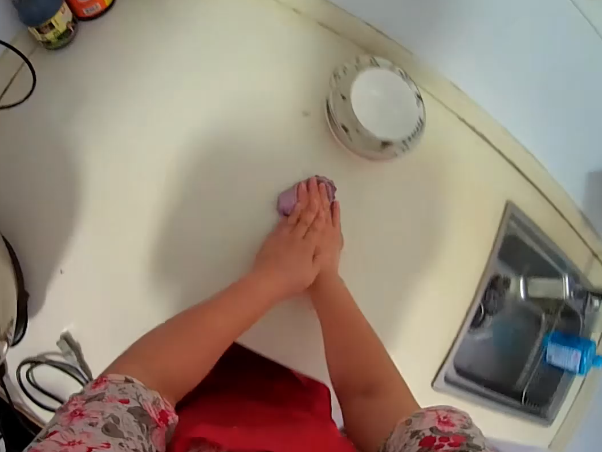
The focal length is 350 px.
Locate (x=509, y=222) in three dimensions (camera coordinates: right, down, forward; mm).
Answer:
(468, 0, 684)

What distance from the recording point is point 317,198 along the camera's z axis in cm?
56.5

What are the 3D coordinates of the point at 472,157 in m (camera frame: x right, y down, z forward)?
(0.374, -0.137, 0.683)

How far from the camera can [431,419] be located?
0.267m

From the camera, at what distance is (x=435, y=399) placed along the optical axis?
625mm

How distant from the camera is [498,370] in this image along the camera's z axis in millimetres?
889

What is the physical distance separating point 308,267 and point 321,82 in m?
0.341

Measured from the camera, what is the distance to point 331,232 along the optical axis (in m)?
0.556

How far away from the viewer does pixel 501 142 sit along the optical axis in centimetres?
68.1

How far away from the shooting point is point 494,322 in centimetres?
90.3

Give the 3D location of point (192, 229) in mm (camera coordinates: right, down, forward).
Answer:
(-178, 6, 561)

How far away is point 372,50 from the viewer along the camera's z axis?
1.976ft

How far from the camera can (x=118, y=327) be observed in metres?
0.507

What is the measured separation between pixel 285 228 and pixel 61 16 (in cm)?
51.9

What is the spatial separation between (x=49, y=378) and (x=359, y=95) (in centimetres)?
71.7
